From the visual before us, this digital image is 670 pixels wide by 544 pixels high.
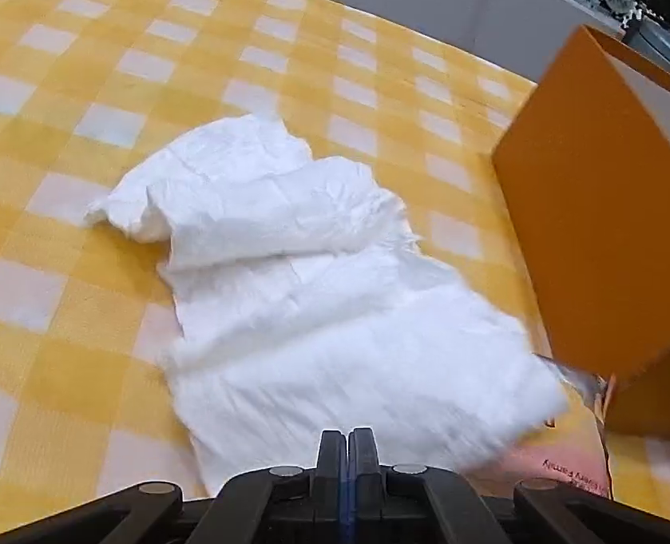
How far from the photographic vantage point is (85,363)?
189 millimetres

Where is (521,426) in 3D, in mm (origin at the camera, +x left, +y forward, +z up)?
(-58, 174, -48)

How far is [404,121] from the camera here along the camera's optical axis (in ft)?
1.231

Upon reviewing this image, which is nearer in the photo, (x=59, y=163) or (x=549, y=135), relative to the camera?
(x=59, y=163)

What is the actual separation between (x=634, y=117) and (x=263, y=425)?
0.744 ft

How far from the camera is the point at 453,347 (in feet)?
0.629

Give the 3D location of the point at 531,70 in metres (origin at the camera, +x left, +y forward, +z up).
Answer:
(-0.597, 1.685, 0.623)

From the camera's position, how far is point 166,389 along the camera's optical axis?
195 millimetres

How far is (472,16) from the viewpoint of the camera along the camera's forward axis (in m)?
1.569

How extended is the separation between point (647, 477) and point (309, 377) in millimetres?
190

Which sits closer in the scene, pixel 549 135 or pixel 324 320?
pixel 324 320

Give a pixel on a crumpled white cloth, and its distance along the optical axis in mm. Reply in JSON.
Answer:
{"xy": [327, 320], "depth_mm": 194}

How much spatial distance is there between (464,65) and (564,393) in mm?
367

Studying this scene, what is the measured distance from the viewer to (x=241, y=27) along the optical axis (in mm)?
382

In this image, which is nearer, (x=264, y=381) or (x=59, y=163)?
(x=264, y=381)

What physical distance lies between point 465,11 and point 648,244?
1.532 meters

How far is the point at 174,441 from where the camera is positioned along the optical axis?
0.602 feet

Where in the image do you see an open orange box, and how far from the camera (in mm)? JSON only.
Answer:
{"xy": [655, 256], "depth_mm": 232}

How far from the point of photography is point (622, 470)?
0.249 m
